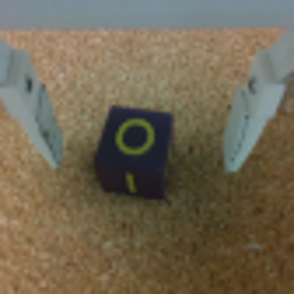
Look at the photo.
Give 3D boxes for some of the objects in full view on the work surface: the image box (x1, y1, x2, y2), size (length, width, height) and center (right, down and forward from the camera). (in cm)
dark purple cube: [94, 105, 172, 200], [3.7, 3.5, 3.4], [-0.5, 0.4, 19.7] cm

